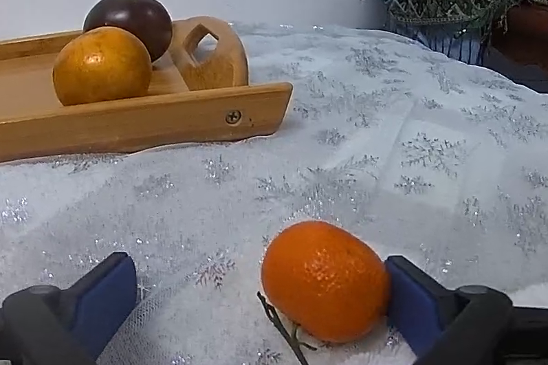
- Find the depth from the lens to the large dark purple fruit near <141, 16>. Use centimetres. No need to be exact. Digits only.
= 34
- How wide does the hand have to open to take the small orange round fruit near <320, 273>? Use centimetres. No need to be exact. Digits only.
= 3
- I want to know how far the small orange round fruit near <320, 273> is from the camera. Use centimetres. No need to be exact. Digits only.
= 12
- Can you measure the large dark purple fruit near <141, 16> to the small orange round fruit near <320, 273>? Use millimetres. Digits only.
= 270
